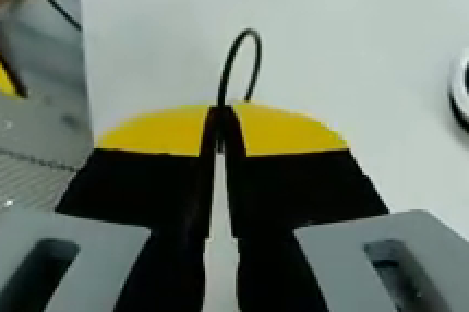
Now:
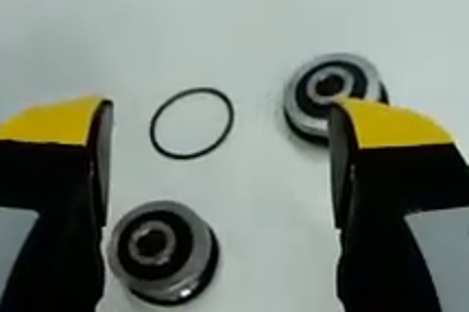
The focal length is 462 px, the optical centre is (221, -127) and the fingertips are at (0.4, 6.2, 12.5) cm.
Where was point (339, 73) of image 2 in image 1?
out of view
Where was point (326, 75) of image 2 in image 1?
out of view
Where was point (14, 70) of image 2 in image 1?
[123, 68]
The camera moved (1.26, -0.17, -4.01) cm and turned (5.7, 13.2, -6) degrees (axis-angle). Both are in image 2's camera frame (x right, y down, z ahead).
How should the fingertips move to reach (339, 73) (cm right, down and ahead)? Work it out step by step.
Same point in image 1: out of view, so can't triangulate
Estimated depth ≈ 17.8 cm
Right of the camera ≈ 5.0 cm
Down from the camera ≈ 8.4 cm
From the fingertips = (right, down, depth) - fingertips = (5.0, 8.4, 17.8) - (0.4, 6.2, 12.5) = (4.6, 2.2, 5.3) cm
Between the fingers? no
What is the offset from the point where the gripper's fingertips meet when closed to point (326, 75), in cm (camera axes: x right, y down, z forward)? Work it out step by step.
Same point in image 1: out of view, so can't triangulate
Estimated depth ≈ 17.9 cm
Right of the camera ≈ 4.4 cm
Down from the camera ≈ 8.6 cm
From the fingertips = (right, down, depth) - fingertips = (4.4, 8.6, 17.9) - (0.4, 6.2, 12.5) = (4.0, 2.4, 5.4) cm
Between the fingers? no
